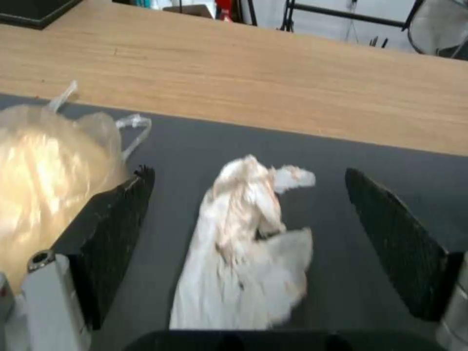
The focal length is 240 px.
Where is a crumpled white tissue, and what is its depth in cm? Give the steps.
Position in the image: (248, 248)
Edges: (192, 238), (310, 262)
Apparent span = √((310 - 192)² + (262 - 238)²) = 120 px
Physical span ≈ 7.4 cm
Depth = focal length · physical span / apparent span = 240 · 7.4 / 120 = 14.8 cm
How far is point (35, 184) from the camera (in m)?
0.107
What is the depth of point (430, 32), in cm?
143.3
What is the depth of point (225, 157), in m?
0.199
